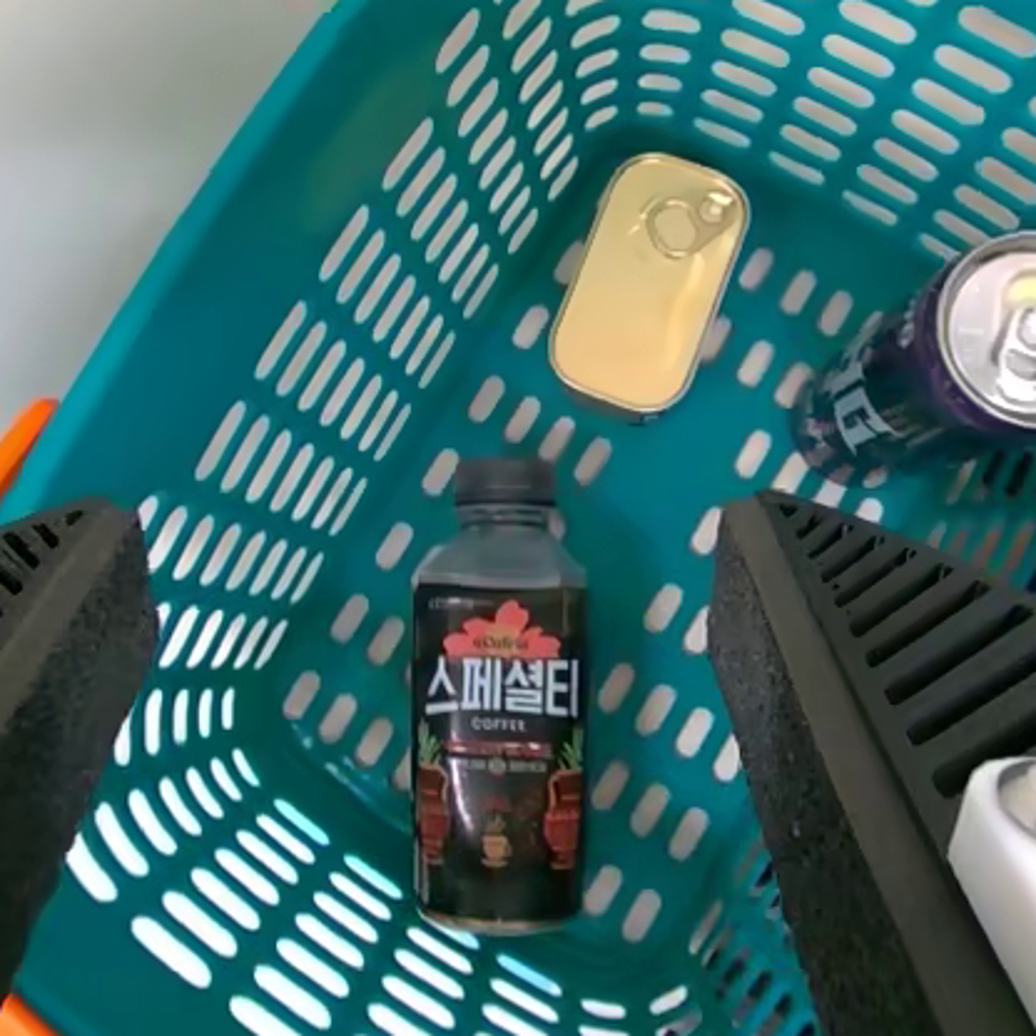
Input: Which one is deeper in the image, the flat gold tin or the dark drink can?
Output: The flat gold tin
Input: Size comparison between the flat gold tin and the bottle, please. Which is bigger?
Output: The bottle
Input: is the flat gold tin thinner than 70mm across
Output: Yes
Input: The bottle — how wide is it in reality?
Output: 60mm
